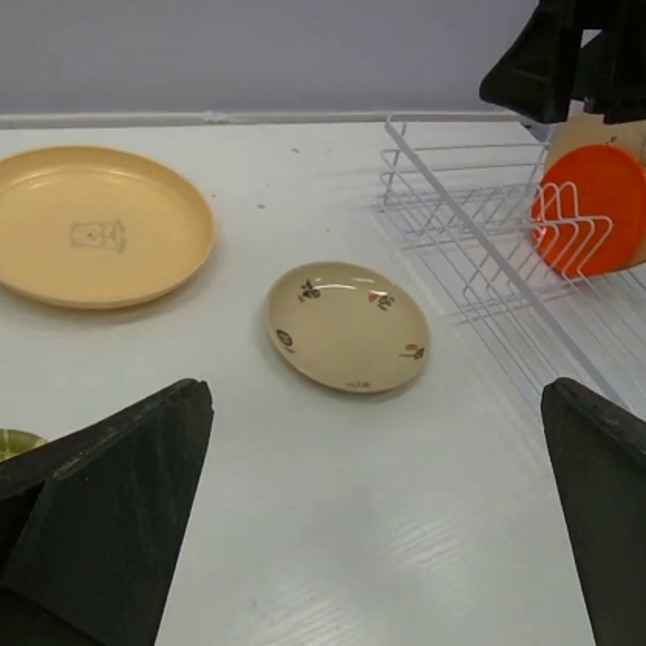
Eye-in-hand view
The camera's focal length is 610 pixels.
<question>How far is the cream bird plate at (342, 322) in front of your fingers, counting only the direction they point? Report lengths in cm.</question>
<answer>26.5 cm.</answer>
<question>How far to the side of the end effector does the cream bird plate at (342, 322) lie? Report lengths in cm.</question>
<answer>Roughly 4.6 cm to the left for the cream bird plate at (342, 322).</answer>
